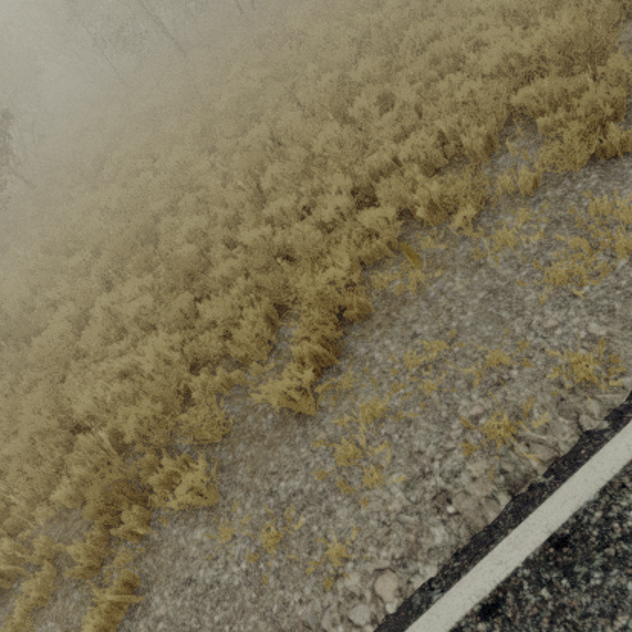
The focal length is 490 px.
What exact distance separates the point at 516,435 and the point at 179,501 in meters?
2.87

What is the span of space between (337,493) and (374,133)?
555 cm

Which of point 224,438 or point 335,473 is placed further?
point 224,438

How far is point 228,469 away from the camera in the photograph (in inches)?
191

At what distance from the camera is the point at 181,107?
47.5ft

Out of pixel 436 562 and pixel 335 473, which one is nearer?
pixel 436 562

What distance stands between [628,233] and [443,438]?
2.49 meters

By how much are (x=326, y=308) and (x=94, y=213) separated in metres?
8.95

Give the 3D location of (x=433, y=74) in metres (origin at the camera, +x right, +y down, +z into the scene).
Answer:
(1.96, -4.03, 8.14)

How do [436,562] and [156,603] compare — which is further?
[156,603]

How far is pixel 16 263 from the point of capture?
1249cm

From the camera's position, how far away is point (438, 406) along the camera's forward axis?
4.19 meters

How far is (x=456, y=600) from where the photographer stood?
3082 mm

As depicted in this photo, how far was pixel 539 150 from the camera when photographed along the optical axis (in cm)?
548

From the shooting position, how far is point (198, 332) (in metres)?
7.04

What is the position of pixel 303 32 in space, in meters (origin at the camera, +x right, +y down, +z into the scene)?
(-0.32, -7.20, 12.34)

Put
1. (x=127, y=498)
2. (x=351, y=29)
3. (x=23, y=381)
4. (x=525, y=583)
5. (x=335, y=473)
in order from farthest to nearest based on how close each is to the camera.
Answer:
(x=351, y=29)
(x=23, y=381)
(x=127, y=498)
(x=335, y=473)
(x=525, y=583)

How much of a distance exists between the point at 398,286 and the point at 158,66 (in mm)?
18735

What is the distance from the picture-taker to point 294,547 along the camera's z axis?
4.00m

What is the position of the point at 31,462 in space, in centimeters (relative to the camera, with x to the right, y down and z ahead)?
(-356, 183, 607)

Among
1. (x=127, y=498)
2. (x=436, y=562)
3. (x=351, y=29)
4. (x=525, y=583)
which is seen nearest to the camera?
(x=525, y=583)

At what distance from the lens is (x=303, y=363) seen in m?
5.10

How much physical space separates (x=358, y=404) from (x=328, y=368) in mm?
814
